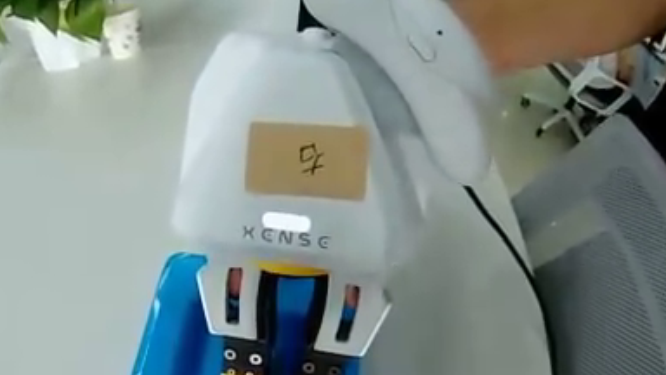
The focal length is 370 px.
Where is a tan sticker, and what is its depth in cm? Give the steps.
Pixel: (297, 160)
Endpoints: (248, 157), (368, 164)
Apparent span = √((368 - 248)² + (164 - 157)²) = 120 px
Real span ≈ 2.5 cm
Distance = focal length · real span / apparent span = 370 · 2.5 / 120 = 7.7 cm
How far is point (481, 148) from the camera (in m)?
0.071
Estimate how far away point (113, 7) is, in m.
0.404
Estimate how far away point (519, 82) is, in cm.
205.7
